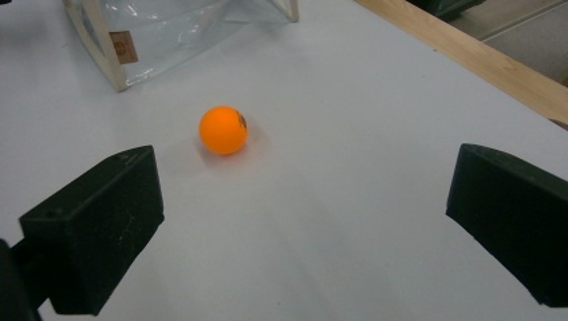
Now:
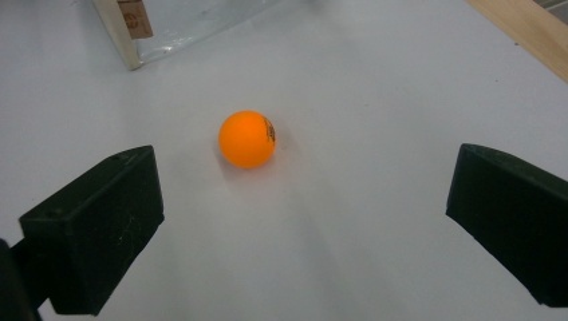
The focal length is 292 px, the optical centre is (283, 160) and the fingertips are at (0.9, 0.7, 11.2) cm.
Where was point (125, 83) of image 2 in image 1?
[114, 102]
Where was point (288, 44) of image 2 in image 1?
[252, 62]
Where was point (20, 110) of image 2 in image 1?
[19, 129]
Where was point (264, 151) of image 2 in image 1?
[238, 137]
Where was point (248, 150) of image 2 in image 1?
[224, 137]
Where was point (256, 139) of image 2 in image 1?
[230, 126]
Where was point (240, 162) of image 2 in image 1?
[218, 149]
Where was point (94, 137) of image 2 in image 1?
[88, 146]
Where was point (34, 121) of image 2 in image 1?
[31, 137]
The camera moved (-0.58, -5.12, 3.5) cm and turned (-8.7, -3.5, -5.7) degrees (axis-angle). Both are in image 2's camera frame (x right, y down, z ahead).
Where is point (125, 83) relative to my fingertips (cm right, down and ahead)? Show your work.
Match in image 1: (114, 102)
Lens distortion: small
Corrected for the turn = (114, 102) rotated by (8.7, 3.5, 5.7) degrees = (139, 41)
Shift in y = 41 − 83 = -42 px
Pixels from centre = 41 − 160 = -119 px
Depth = (focal length × move down − pixels from centre × move ahead) ÷ shift = (292 × (-5.12) − (-119) × 3.5) ÷ (-42) = (-1495.04 − (-416.5)) ÷ (-42) = -1078.54 ÷ (-42) = 25.7 cm
Right of the camera = (x − centre x) × depth ÷ focal length = (125 − 283) × 25.7 ÷ 292 = -13.9 cm
Down from the camera = (y − centre y) × depth ÷ focal length = (83 − 160) × 25.7 ÷ 292 = -6.8 cm
From the fingertips = (right, down, depth) − fingertips = (-13.9, -6.8, 25.7) − (0.9, 0.7, 11.2) = (-14.8, -7.5, 14.5) cm
If I closed now, would that point be between the fingertips? no
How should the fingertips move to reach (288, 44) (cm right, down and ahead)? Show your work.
Match in image 1: (252, 62)
Lens distortion: small
Corrected for the turn = (252, 62) rotated by (8.7, 3.5, 5.7) degrees = (281, 8)
Shift in y = 8 − 44 = -36 px
Pixels from centre = 8 − 160 = -152 px
Depth = (focal length × move down − pixels from centre × move ahead) ÷ shift = (292 × (-5.12) − (-152) × 3.5) ÷ (-36) = (-1495.04 − (-532)) ÷ (-36) = -963.04 ÷ (-36) = 26.8 cm
Right of the camera = (x − centre x) × depth ÷ focal length = (288 − 283) × 26.8 ÷ 292 = 0.5 cm
Down from the camera = (y − centre y) × depth ÷ focal length = (44 − 160) × 26.8 ÷ 292 = -10.6 cm
From the fingertips = (right, down, depth) − fingertips = (0.5, -10.6, 26.8) − (0.9, 0.7, 11.2) = (-0.4, -11.3, 15.6) cm
If I closed now, would that point be between the fingertips? no
